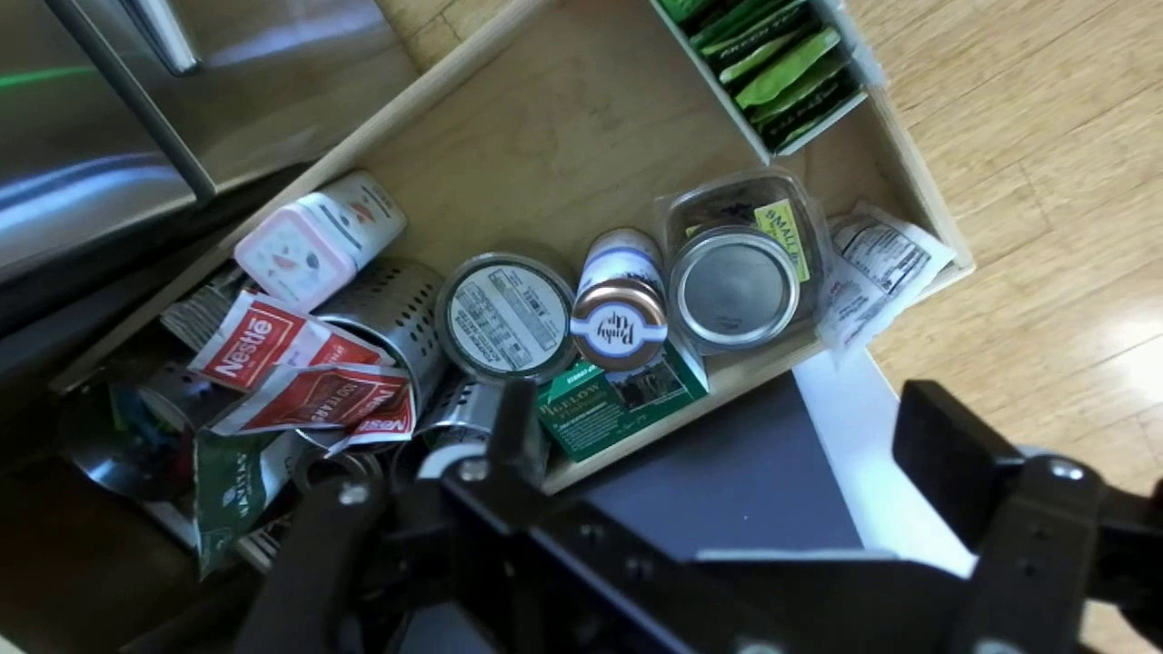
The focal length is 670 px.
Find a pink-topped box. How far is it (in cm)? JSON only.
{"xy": [313, 240], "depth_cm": 45.1}
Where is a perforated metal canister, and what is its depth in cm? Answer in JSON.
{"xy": [391, 313], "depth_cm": 49.9}
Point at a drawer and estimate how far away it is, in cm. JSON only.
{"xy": [545, 137], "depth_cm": 54.0}
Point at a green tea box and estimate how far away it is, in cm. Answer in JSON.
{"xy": [619, 399], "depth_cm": 53.4}
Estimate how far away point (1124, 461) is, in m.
1.20
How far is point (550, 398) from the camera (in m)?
0.54
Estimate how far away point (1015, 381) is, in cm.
115.9
